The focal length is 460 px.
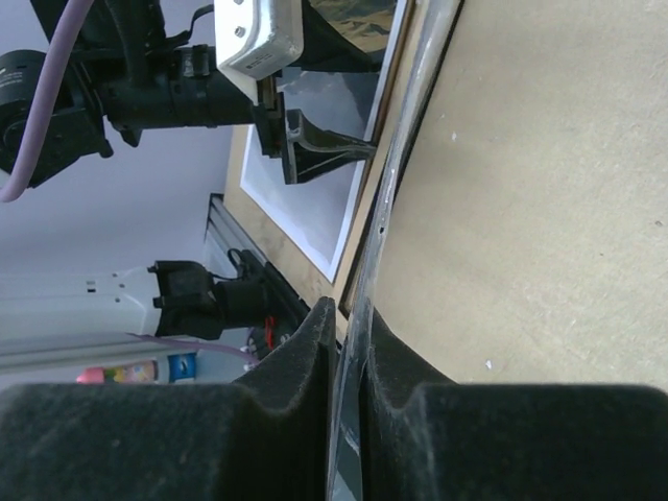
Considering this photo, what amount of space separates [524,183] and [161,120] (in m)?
0.256

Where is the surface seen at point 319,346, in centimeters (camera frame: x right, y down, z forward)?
(-0.3, 2.1, 9.8)

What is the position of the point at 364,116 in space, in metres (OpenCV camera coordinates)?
(0.029, -0.125, 0.424)

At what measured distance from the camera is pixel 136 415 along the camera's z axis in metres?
0.033

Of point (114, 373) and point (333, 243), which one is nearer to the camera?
point (333, 243)

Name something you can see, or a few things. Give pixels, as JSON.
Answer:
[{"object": "thin clear glass pane", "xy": [388, 188]}]

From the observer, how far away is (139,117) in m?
0.328

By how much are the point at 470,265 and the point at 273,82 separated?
0.187 metres

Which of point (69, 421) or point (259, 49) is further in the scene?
point (259, 49)

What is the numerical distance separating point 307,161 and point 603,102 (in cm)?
21.1

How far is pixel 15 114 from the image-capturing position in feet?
0.962

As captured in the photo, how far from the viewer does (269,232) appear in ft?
2.037

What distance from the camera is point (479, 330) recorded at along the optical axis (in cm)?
31.4

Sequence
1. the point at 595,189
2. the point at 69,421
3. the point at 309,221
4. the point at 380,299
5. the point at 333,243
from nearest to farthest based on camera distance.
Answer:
the point at 69,421
the point at 595,189
the point at 380,299
the point at 333,243
the point at 309,221

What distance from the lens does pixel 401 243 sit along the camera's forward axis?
385mm

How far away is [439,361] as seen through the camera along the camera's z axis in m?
0.347

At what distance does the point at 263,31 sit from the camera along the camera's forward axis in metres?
0.246

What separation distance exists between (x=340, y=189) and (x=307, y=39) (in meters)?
0.147
